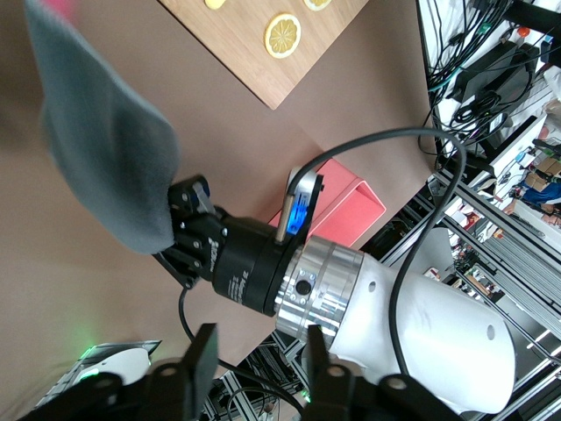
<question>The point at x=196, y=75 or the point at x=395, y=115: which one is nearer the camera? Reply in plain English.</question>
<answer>Comparing the point at x=196, y=75 and the point at x=395, y=115, the smaller distance from the camera belongs to the point at x=196, y=75.</answer>
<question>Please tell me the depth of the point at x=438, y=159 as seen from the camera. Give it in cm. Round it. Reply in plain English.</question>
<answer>The point at x=438, y=159 sits 118 cm from the camera.</answer>
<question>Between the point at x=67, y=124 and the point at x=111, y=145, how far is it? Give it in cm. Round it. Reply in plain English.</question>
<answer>The estimated distance from the point at x=67, y=124 to the point at x=111, y=145 is 3 cm.</answer>
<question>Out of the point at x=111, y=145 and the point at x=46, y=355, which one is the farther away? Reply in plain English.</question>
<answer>Between the point at x=46, y=355 and the point at x=111, y=145, the one that lies farther from the camera is the point at x=46, y=355.</answer>
